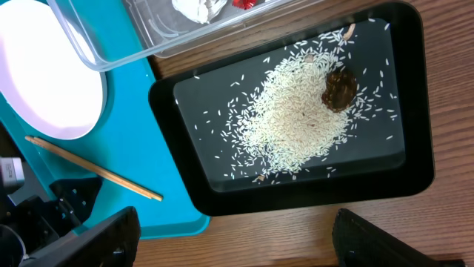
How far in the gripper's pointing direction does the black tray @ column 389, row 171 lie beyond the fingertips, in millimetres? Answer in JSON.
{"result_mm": 164}
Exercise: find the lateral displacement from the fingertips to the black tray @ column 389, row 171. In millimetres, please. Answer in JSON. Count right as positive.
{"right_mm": 179}
